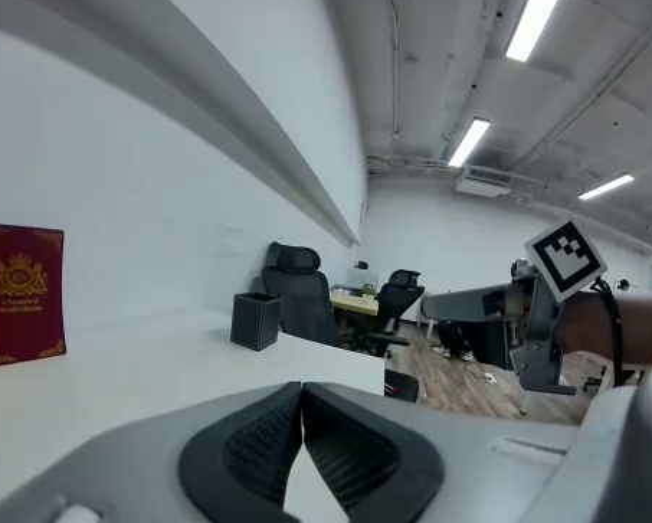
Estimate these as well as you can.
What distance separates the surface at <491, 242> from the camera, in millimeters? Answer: approximately 4143 mm
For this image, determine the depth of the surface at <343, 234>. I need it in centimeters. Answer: approximately 315.4 cm
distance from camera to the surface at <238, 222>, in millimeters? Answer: approximately 834 mm
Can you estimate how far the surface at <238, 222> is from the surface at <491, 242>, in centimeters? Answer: approximately 511.9 cm
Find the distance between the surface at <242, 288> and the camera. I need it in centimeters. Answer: approximately 92.0 cm
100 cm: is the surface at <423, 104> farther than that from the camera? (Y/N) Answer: Y
